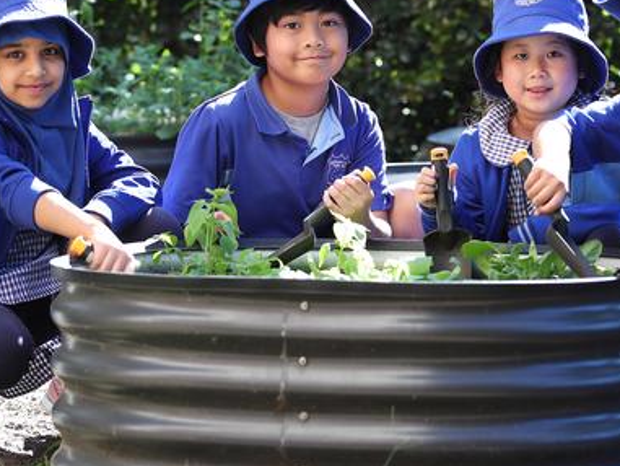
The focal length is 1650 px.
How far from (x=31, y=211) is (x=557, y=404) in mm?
1396

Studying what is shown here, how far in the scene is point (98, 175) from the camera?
4.35 meters

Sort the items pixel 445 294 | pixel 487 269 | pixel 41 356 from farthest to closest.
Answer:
1. pixel 41 356
2. pixel 487 269
3. pixel 445 294

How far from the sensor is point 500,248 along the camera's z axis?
356 cm

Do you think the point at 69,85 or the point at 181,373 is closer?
the point at 181,373

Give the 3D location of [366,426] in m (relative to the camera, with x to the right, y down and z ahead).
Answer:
(0.10, 0.33, 2.86)

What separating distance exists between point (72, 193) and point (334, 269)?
3.86ft

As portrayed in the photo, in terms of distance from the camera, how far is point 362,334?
2.84 meters

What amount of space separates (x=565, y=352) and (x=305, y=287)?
1.59ft

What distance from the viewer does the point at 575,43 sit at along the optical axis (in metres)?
4.36

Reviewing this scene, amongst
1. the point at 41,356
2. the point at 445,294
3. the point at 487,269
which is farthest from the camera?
the point at 41,356

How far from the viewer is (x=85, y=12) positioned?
6.82m

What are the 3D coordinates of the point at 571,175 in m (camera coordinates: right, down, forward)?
(0.65, -0.14, 4.09)

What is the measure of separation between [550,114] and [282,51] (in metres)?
0.72

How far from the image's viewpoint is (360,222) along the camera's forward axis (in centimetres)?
402

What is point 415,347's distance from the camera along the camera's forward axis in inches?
112

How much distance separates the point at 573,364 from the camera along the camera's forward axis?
2.94 meters

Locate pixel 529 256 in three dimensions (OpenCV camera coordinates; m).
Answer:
(0.44, 0.05, 3.33)

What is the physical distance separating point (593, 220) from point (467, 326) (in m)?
1.59

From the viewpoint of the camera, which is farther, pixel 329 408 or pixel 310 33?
pixel 310 33

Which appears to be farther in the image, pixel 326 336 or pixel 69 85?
pixel 69 85

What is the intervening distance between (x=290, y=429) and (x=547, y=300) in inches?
19.7

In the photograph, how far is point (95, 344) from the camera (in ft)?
10.1
